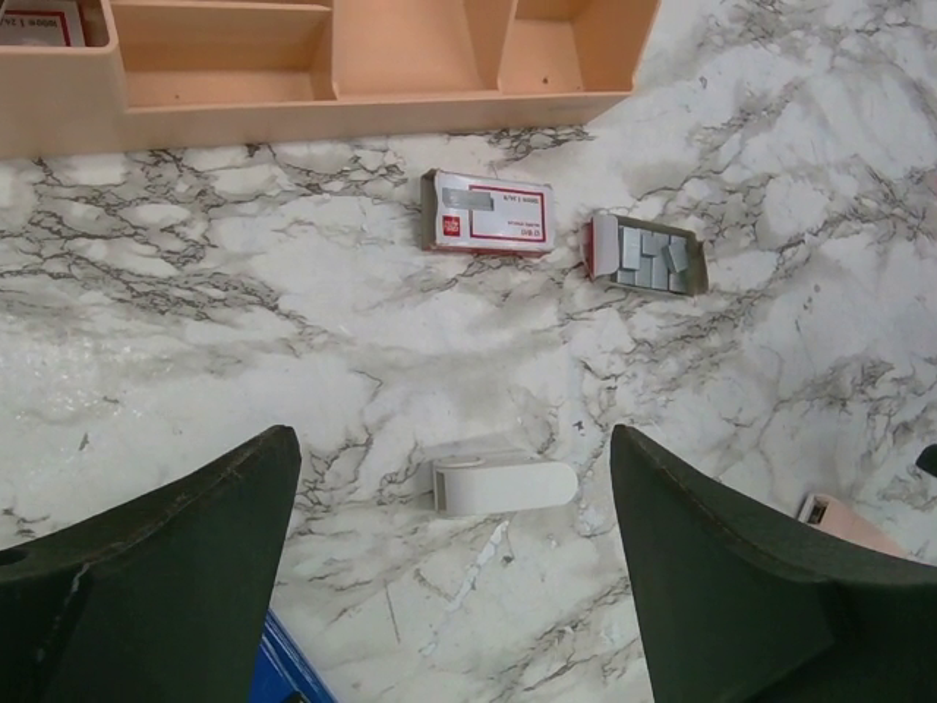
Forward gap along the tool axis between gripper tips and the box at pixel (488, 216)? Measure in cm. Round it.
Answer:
18 centimetres
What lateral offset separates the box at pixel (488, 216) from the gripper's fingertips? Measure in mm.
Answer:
Right 11 millimetres
